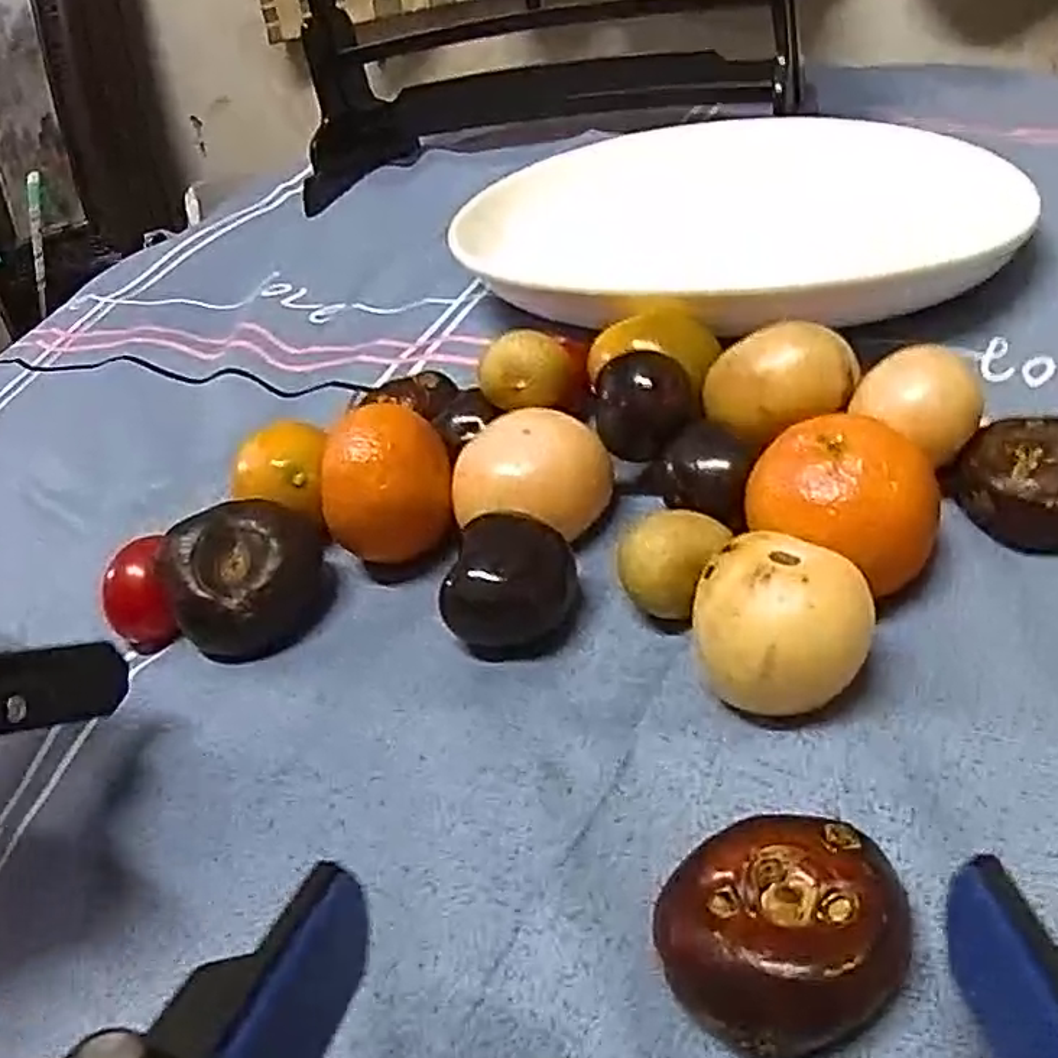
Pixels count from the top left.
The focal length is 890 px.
- If a function returns true when its first argument is nearer the camera, does `check(the cherry tomato at (136, 609), the dark fruit at (786, 921))` return true?
- no
- After the dark fruit at (786, 921) and the cherry tomato at (136, 609) trade places, the cherry tomato at (136, 609) ends up on which side of where it started in the image, right or left?
- right
- If the dark fruit at (786, 921) had been mistakenly moved to exactly where the cherry tomato at (136, 609) is, which way would it need to go back in the image, right or left?
- right
- Moving sideways at a steady speed, the white plate at (755, 223) would exit the picture quickest by heading which way, left or right?
- right
- If the photo were read like a map with north at the top, which of the cherry tomato at (136, 609) or the dark fruit at (786, 921) would be further north?
- the cherry tomato
